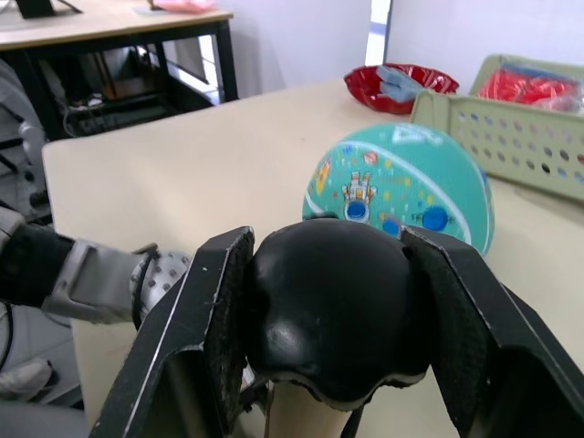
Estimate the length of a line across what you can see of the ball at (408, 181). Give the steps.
Real span ≈ 13.2 cm
Opposite edges: (321, 161), (490, 200)
Span in pixels = √((490 - 321)² + (200 - 161)²) = 173 px
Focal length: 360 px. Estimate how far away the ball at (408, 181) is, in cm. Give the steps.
Depth = focal length × real span / span in pixels = 360 × 13.2 / 173 = 27.5 cm
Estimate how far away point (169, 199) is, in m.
0.509
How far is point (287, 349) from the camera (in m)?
0.068
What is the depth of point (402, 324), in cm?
7.1
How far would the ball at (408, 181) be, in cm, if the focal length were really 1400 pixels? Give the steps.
Depth = focal length × real span / span in pixels = 1400 × 13.2 / 173 = 106.8 cm
